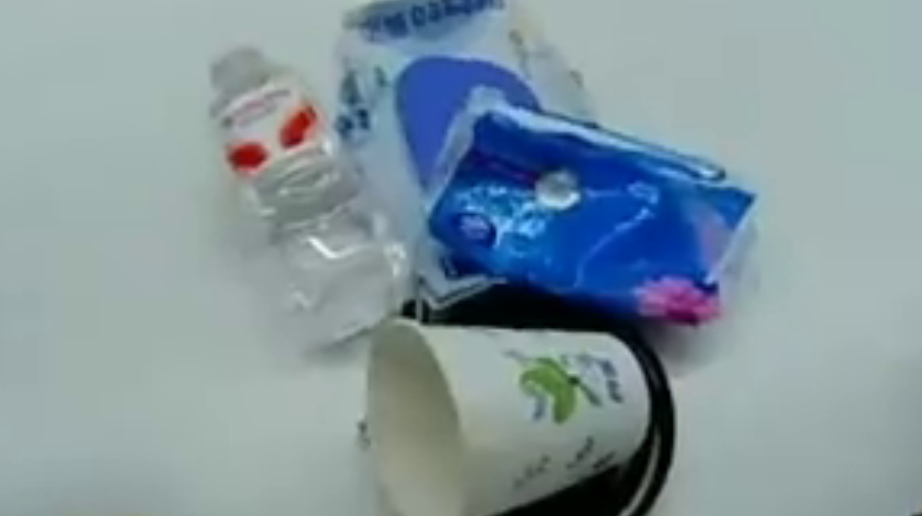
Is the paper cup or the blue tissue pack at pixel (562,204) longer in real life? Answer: The blue tissue pack
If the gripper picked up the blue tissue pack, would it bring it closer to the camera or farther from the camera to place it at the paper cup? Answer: Closer
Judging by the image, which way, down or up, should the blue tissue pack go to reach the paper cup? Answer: Down
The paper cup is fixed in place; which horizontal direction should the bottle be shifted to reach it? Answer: Right
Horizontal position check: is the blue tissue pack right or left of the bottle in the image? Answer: Right
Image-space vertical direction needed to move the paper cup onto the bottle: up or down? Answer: Up
